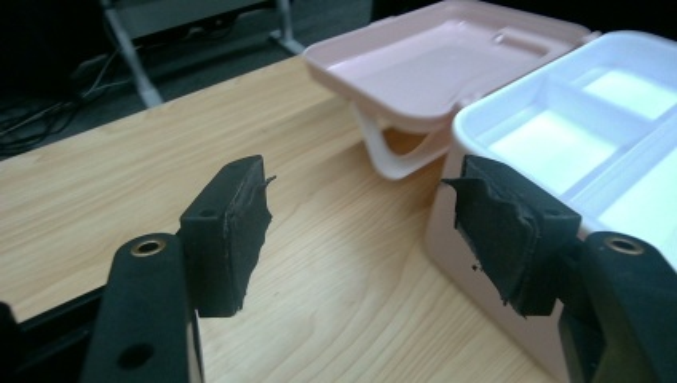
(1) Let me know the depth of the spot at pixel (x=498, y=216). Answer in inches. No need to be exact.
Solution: Roughly 3 in from the viewpoint.
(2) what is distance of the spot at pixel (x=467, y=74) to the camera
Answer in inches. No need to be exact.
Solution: About 12 in from the camera.
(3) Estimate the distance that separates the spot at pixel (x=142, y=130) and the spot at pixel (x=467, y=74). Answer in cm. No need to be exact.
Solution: About 36 cm apart.
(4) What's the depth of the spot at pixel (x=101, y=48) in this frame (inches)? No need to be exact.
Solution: I'd say 68 in.
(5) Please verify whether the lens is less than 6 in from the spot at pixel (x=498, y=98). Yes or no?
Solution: No
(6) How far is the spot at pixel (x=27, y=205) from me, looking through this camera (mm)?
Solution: Somewhere near 329 mm.
